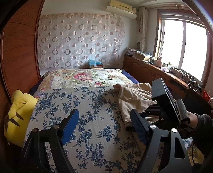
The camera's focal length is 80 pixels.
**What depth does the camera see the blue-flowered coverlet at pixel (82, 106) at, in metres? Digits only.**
0.279

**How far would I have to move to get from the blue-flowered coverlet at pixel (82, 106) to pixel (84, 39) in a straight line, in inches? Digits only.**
73.7

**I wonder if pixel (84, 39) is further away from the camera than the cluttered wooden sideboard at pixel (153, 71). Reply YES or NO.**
YES

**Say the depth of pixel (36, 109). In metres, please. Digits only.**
0.222

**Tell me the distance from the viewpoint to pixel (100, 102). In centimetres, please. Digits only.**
31.1

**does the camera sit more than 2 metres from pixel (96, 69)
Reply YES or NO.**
NO

